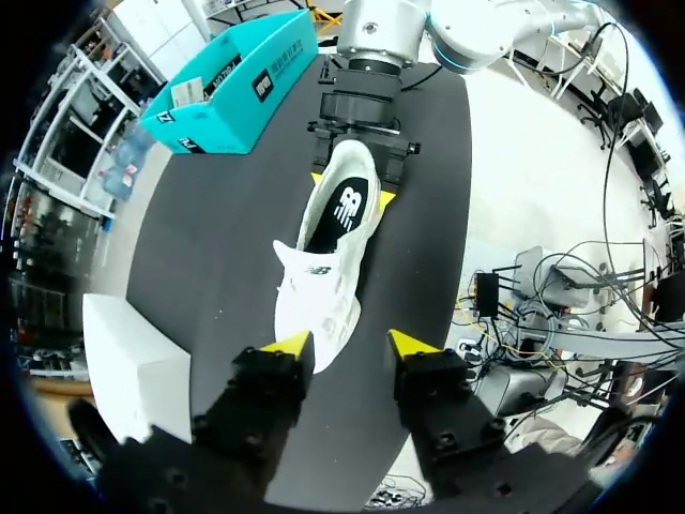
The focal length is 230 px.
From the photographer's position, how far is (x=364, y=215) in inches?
10.42

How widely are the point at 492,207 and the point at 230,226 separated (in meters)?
1.259

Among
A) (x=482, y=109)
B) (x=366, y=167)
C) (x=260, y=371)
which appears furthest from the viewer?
(x=482, y=109)

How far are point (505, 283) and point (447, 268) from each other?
83.0cm

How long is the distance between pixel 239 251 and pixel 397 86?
12.99 inches

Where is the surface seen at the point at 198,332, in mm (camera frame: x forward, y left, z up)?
(325, 269, -145)

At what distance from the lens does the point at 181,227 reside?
37.1 centimetres

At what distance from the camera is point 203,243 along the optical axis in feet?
1.169

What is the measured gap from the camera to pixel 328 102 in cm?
17.8

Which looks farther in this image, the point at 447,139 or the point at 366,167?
the point at 447,139

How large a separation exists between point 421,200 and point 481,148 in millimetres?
1237

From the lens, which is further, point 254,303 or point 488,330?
point 488,330

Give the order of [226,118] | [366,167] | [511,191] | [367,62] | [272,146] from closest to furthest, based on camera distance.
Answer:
[367,62] → [366,167] → [226,118] → [272,146] → [511,191]

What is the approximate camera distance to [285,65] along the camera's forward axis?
1.164 feet

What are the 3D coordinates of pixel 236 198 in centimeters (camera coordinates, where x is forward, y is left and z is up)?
(36.7, 20.2, 9.8)

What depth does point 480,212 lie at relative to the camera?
1061 mm

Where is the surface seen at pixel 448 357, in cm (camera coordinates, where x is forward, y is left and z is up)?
(7.5, -4.0, -4.1)

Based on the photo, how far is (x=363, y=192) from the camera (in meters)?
0.297

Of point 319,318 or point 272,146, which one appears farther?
point 272,146

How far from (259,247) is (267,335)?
0.139m

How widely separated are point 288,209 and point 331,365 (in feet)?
0.817

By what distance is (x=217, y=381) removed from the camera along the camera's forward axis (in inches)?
11.97

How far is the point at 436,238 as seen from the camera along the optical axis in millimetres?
318
